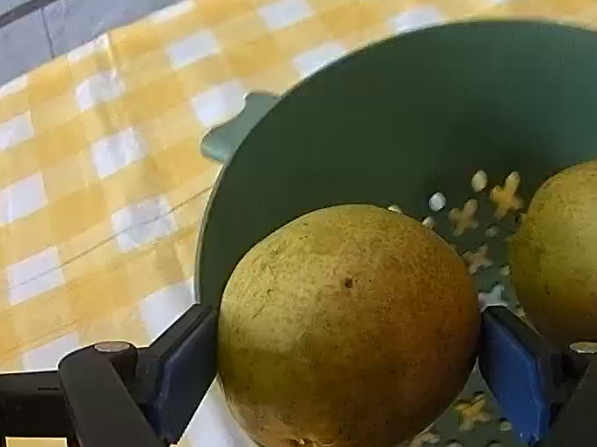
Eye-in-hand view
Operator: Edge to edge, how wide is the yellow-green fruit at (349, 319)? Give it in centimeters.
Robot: about 5.9cm
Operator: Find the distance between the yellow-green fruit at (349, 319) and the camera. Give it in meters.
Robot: about 0.123m
